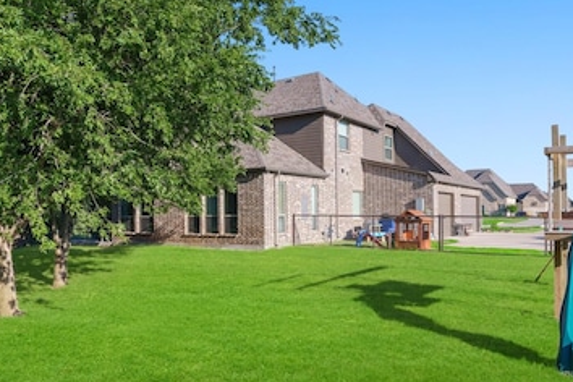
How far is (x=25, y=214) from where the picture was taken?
8607 millimetres

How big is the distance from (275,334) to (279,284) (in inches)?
205

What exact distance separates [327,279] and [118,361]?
25.8 ft

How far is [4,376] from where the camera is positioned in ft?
21.9

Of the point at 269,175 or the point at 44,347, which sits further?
the point at 269,175

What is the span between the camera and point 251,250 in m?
23.3

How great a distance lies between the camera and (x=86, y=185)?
30.1ft

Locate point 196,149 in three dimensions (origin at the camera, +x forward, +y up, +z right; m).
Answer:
(12.03, 0.85, -1.85)

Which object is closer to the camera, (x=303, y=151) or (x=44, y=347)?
(x=44, y=347)

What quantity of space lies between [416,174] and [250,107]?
1896 cm

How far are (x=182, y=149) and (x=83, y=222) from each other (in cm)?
286

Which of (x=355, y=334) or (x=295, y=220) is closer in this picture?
(x=355, y=334)

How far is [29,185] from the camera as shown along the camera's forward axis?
8590 mm

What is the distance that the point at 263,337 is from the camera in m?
8.17

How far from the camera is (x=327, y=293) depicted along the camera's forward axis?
12.0 m

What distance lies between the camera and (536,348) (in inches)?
283

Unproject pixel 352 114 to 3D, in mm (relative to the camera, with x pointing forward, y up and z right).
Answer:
(30356, 4055, 3516)

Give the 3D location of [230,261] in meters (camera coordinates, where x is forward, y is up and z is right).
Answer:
(18.75, -2.32, -1.81)

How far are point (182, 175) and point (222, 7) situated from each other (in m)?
3.57

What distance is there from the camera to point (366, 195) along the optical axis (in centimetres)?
3199

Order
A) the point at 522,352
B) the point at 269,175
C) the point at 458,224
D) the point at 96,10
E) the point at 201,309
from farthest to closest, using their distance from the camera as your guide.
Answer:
1. the point at 458,224
2. the point at 269,175
3. the point at 201,309
4. the point at 96,10
5. the point at 522,352

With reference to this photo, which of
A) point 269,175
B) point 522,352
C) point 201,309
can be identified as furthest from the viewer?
point 269,175

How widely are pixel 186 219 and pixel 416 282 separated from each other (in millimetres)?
14460
